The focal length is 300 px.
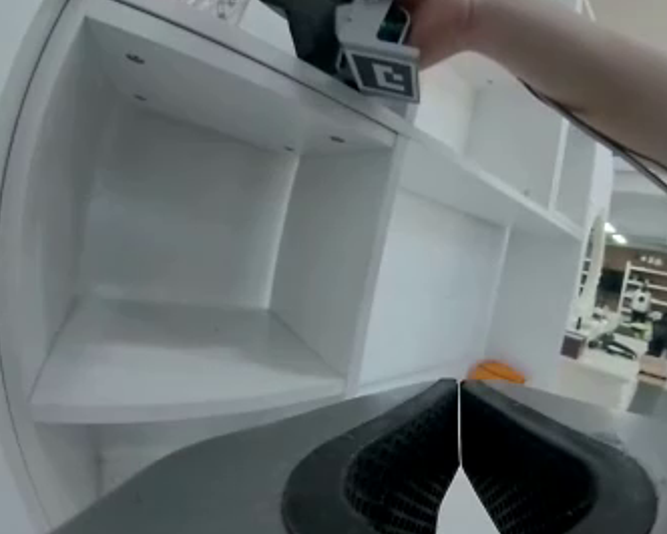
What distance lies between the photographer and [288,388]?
271mm

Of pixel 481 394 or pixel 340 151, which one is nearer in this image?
pixel 481 394

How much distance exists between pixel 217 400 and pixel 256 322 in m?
0.18

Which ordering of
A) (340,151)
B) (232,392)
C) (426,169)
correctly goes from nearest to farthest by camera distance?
(232,392), (340,151), (426,169)

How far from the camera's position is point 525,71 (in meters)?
0.16

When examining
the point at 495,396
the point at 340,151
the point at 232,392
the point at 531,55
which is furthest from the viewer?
the point at 340,151

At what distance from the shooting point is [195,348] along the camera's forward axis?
312mm

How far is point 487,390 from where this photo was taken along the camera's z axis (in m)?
0.09

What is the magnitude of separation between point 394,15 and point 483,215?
60.5cm

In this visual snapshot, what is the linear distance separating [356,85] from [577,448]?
0.28 m

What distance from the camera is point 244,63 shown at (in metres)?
0.19

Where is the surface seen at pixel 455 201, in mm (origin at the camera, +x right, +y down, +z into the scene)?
(241, -133, 573)

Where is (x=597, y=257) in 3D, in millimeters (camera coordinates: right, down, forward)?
(1719, -22, 1505)

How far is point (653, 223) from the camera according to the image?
2.41 meters

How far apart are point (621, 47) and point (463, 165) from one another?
0.21m

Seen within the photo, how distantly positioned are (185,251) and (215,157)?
0.13 metres

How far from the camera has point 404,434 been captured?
0.261ft

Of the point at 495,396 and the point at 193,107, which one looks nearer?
the point at 495,396

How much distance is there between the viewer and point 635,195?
255.8 centimetres

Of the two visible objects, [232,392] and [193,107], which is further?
[193,107]

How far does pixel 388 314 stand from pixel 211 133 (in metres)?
0.46

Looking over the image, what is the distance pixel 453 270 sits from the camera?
0.72 meters

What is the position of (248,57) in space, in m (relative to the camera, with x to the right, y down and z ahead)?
(-0.068, -0.139, 0.191)
